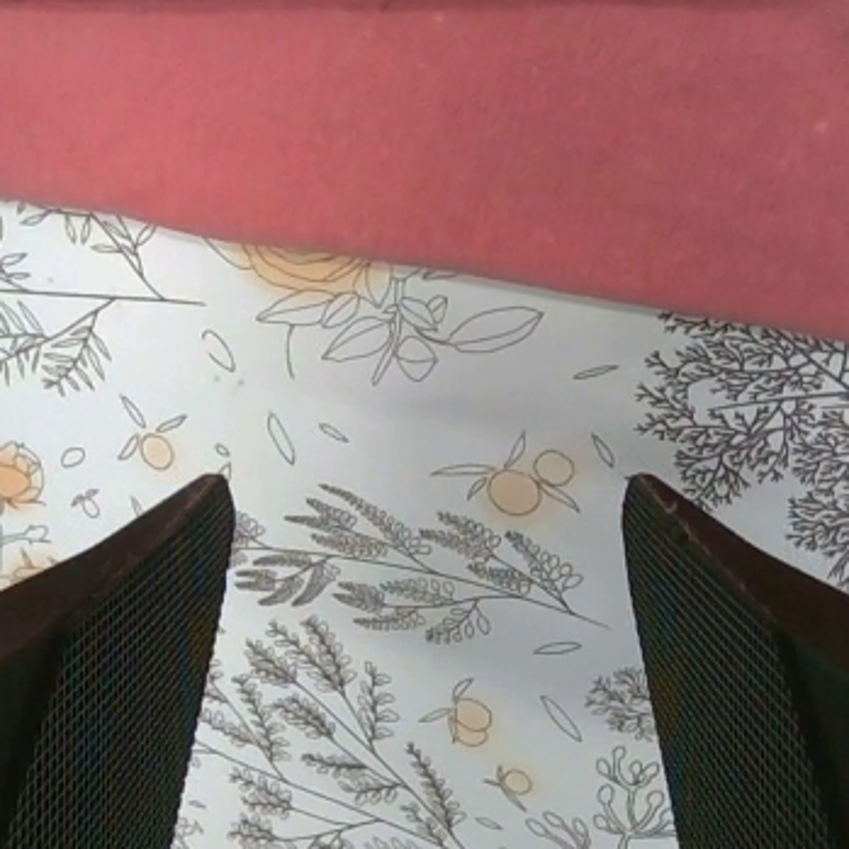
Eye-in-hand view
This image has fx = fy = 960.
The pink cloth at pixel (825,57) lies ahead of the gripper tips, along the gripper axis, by six centimetres.
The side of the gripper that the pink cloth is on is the right.
